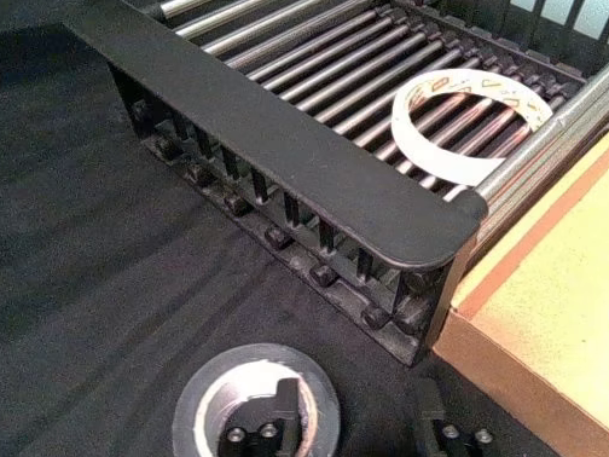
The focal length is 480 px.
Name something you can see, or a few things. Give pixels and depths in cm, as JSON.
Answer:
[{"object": "brown box", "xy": [604, 284], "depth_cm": 21.9}, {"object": "silver tape", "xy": [196, 439], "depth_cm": 17.2}]

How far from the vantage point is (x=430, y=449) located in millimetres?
147

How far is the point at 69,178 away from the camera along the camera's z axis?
11.36 inches

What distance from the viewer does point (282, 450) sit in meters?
0.149

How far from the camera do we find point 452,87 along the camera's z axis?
0.984 ft

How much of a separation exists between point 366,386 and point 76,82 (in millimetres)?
299

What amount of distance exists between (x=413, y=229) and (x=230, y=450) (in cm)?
9.1

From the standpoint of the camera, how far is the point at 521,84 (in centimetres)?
31.3

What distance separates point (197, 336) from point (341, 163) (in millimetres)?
110

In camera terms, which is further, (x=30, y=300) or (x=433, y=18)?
(x=433, y=18)

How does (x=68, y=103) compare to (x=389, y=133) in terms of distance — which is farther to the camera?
(x=68, y=103)

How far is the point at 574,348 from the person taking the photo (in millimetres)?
199

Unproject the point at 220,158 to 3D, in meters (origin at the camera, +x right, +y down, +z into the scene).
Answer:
(-0.044, -0.037, 0.260)

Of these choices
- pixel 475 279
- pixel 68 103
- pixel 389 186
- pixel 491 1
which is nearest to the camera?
pixel 389 186

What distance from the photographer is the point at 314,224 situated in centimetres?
23.7

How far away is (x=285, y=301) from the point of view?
0.225 m

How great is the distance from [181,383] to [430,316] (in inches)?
4.30

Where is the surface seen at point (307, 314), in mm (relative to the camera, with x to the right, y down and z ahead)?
(2, 40, 220)
